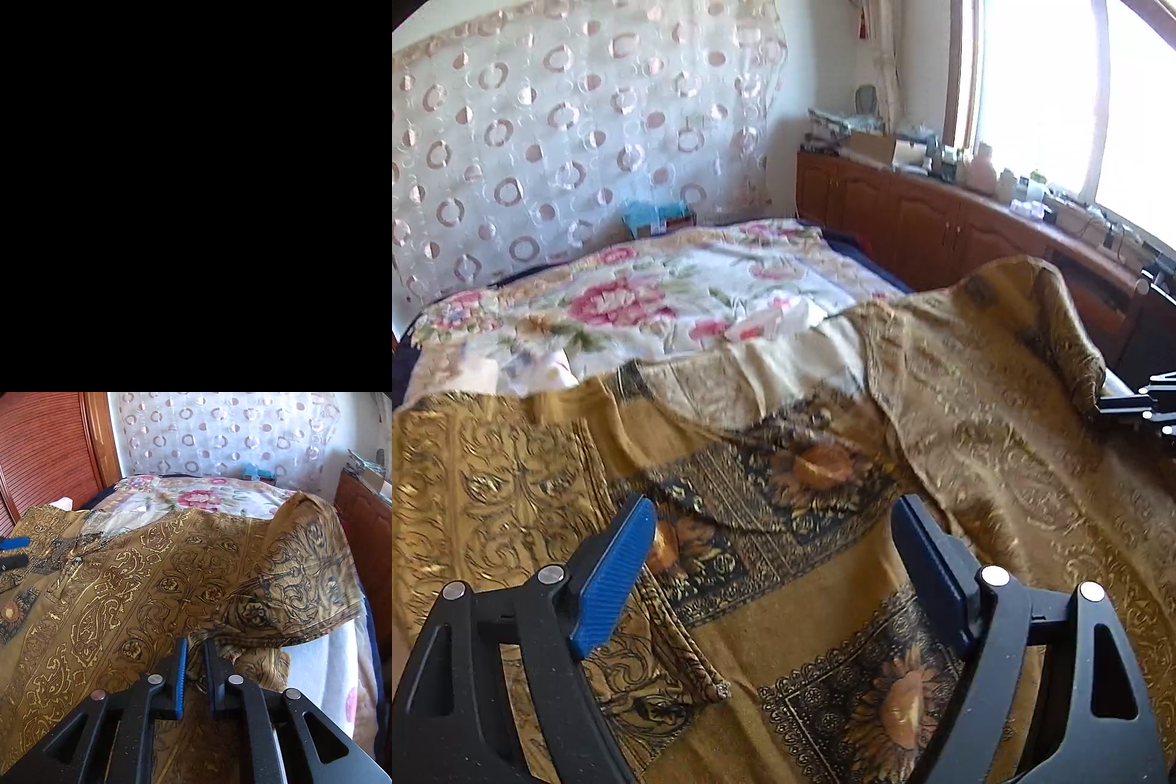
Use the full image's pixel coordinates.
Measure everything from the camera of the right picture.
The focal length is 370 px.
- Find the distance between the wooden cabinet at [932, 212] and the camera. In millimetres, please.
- Somewhere near 1354 mm.
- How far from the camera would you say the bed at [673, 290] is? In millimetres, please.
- Somewhere near 912 mm.
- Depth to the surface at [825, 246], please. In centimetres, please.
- The camera is 118.2 cm from the surface at [825, 246].
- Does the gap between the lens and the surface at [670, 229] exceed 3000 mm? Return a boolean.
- false
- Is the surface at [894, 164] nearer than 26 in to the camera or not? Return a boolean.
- false
